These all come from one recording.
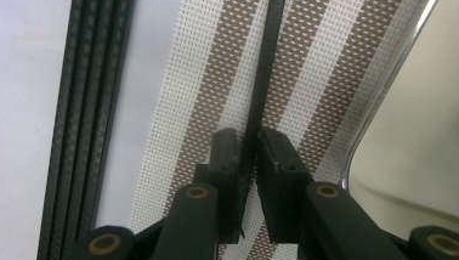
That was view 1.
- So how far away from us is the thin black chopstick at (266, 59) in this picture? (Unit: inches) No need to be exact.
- Approximately 4 in.
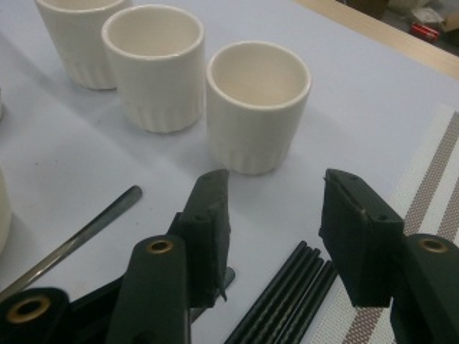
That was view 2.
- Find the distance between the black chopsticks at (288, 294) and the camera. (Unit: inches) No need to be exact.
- That's 7 in.
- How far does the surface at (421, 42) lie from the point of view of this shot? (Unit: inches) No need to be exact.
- 15 in or so.
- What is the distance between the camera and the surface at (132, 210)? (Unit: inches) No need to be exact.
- I'd estimate 8 in.
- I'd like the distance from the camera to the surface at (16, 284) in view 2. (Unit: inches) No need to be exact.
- Around 7 in.
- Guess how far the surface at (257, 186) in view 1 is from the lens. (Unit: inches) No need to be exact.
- I'd say 4 in.
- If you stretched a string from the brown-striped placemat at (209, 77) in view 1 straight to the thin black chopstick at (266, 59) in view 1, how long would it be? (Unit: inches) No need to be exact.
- Roughly 1 in in a straight line.
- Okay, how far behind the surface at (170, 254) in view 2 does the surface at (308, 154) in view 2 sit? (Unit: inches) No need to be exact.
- Around 7 in deeper.
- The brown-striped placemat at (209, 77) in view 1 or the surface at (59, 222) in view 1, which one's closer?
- It looks like the brown-striped placemat at (209, 77) in view 1 is nearer.
